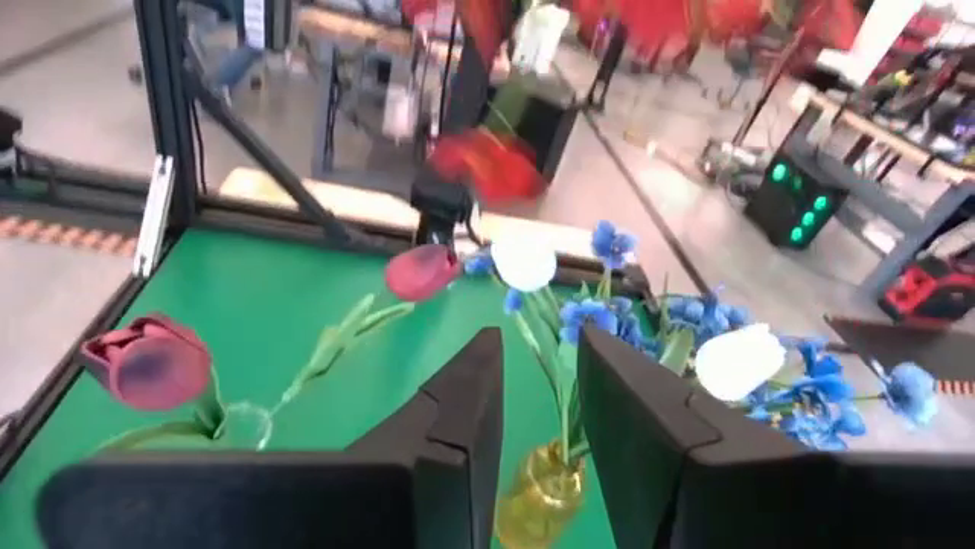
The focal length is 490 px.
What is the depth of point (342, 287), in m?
0.686
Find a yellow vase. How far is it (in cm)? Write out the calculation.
Pixel: (540, 504)
Edges: (514, 483), (571, 521)
Span in the image = sqrt((571 - 514)^2 + (521 - 483)^2) = 69 px
Real span ≈ 6.0 cm
Distance = focal length * real span / span in the image = 490 * 6.0 / 69 = 42.6 cm
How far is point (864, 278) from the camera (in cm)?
321.0
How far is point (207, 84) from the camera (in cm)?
60.0
